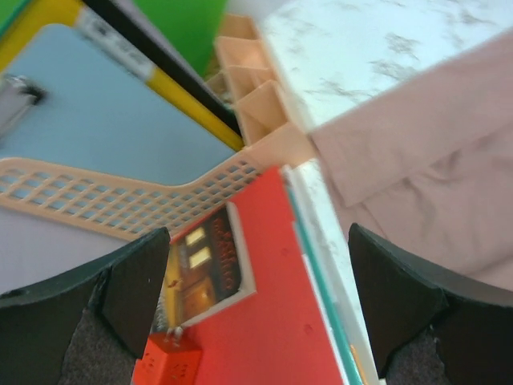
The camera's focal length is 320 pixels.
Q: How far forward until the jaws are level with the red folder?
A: 0.6 inches
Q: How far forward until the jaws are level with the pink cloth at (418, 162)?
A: 7.1 inches
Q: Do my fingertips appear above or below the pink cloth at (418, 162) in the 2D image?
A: Below
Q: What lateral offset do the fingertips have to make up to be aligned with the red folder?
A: Right by 0.4 inches
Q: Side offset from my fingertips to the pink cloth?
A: Right by 7.3 inches
